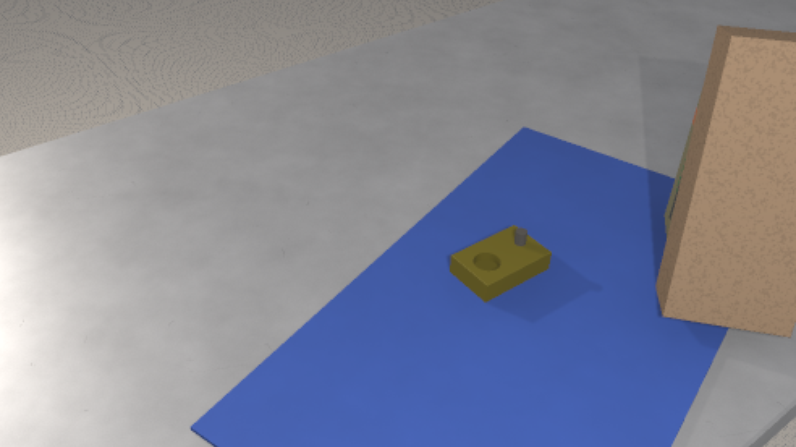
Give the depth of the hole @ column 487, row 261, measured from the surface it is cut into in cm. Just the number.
0.7
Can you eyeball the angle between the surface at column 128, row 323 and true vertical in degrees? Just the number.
90
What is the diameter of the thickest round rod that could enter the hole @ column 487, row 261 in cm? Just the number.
1.9
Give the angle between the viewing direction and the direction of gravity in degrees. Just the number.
52
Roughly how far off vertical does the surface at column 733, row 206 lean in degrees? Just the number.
15
